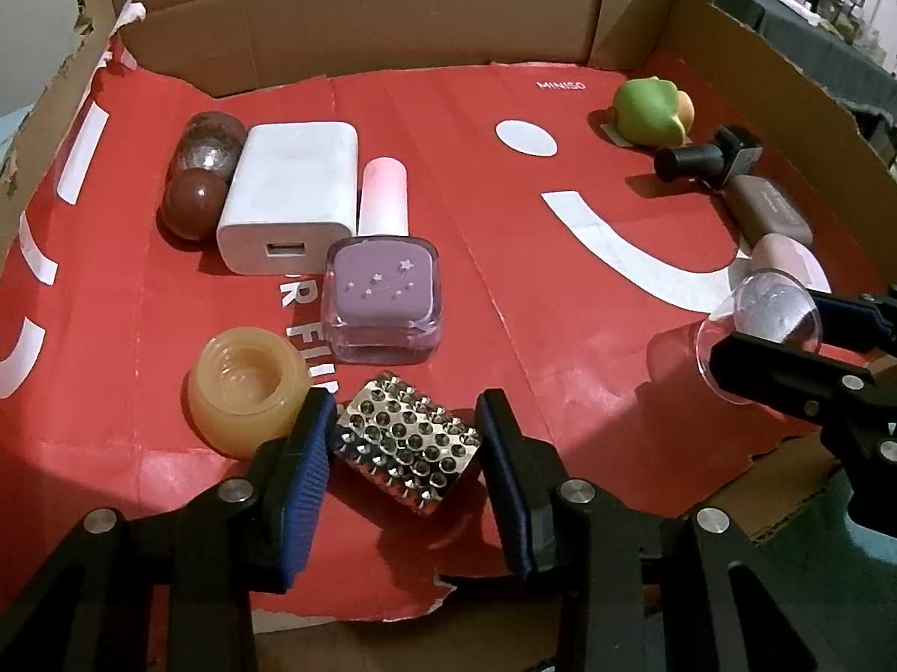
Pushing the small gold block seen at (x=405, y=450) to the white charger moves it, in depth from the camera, farther
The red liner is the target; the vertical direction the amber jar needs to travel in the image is up.
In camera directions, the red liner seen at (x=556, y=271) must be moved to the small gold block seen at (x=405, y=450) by 5.6 centimeters to the left, 4.2 centimeters down and 6.3 centimeters back.
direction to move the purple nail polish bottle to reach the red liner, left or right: right
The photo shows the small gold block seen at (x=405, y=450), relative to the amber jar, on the right.
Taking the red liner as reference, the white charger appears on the left side in the photo.
